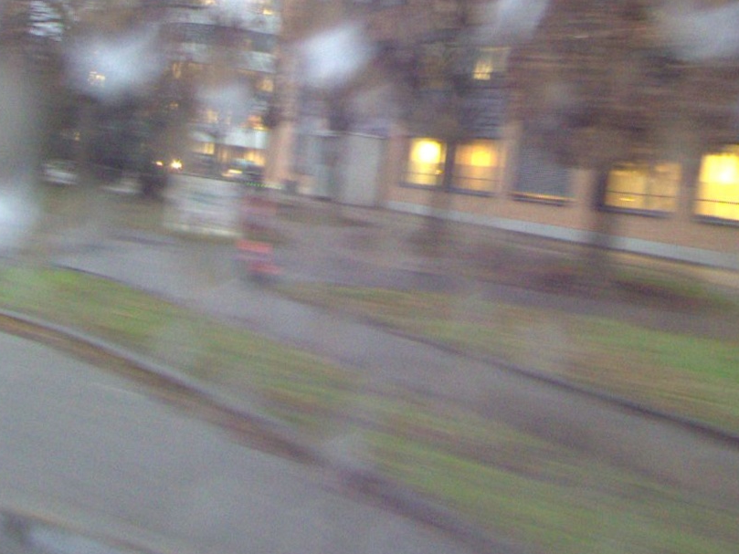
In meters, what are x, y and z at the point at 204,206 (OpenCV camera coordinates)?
(-2.82, -1.16, 15.19)

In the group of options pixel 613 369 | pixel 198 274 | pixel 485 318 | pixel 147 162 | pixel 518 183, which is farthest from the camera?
pixel 518 183

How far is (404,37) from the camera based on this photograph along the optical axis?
17.6 metres

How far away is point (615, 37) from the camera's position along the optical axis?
39.5ft

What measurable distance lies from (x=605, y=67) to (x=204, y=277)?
6049 millimetres

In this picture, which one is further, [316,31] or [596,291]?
[316,31]

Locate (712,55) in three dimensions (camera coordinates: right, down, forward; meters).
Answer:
(4.71, -2.95, 12.35)

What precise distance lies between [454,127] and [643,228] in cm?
799

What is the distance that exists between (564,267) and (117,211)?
9401mm

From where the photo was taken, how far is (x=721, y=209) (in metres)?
21.5

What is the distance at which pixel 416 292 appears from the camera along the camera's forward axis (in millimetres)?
12223

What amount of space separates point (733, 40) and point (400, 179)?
23011 mm

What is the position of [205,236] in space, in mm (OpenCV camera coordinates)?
(-2778, -669, 15150)

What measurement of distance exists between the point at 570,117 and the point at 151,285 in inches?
288

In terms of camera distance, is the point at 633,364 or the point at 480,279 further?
the point at 480,279

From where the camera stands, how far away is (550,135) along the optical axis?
14057 millimetres

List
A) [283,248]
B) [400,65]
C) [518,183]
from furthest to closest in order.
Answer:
[518,183] → [400,65] → [283,248]

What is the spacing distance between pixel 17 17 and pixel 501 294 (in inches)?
533

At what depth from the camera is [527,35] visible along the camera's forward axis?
13029 mm

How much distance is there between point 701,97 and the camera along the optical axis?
12.2 metres

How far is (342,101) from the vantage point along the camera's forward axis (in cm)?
2302

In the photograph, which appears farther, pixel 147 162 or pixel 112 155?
pixel 112 155

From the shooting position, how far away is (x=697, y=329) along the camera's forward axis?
11.8 meters
